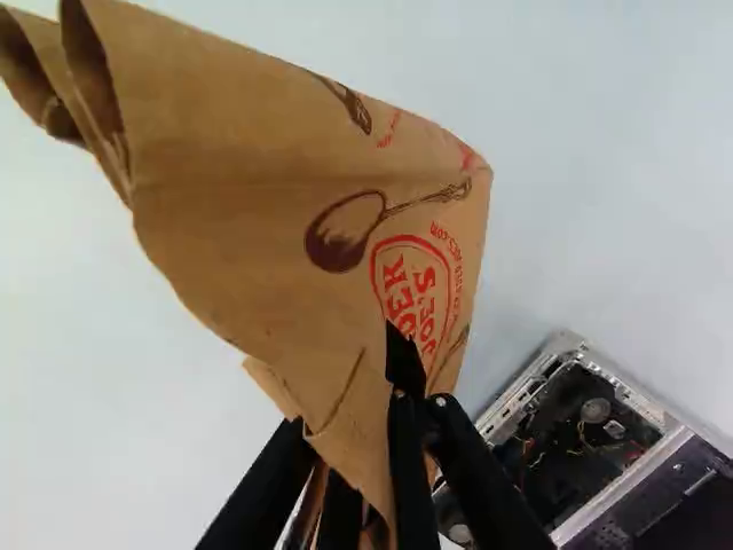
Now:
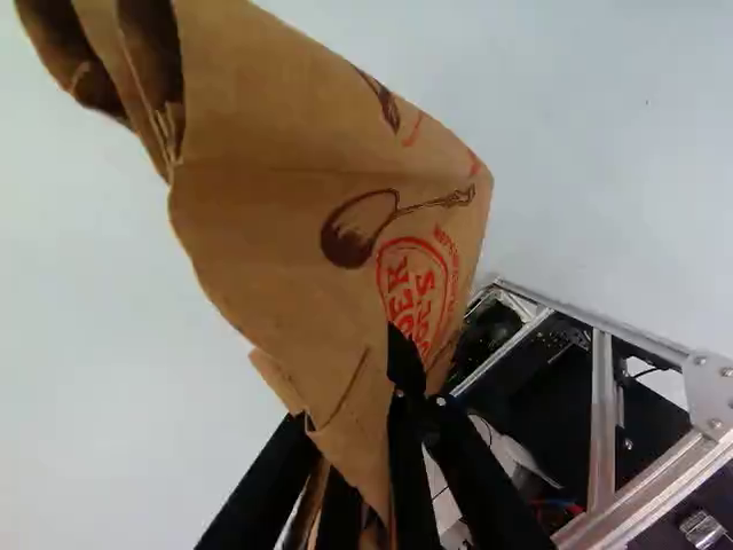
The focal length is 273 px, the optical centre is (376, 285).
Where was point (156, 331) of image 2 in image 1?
[192, 423]
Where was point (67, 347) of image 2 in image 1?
[105, 447]
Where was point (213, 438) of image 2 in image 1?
hidden
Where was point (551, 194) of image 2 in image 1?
[629, 221]
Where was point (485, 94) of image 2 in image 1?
[536, 111]
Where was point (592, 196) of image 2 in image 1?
[679, 216]
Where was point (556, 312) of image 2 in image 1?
[696, 434]
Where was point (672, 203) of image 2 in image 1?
out of view
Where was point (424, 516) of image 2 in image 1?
on the gripper
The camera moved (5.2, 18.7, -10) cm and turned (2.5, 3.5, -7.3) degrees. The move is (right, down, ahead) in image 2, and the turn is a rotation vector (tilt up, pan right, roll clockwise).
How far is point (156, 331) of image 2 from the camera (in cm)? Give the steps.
Same point in image 1: (192, 423)
Lens distortion: small
With the camera's turn undone = (192, 423) rotated by (-2.5, -3.5, 7.3) degrees = (144, 418)
Disparity in y = 418 − 331 = 87 px
Pixels from centre = 418 − 285 = 133 px
Depth = (focal length × move down − pixels from centre × move ahead) / disparity = (273 × 18.7 − 133 × (-10)) / 87 = (5105.1 − (-1330)) / 87 = 6435.1 / 87 = 74.0 cm
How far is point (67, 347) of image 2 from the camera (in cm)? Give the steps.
Same point in image 1: (105, 447)
Lens distortion: too large to triangulate
Estimated depth ≈ 73.6 cm
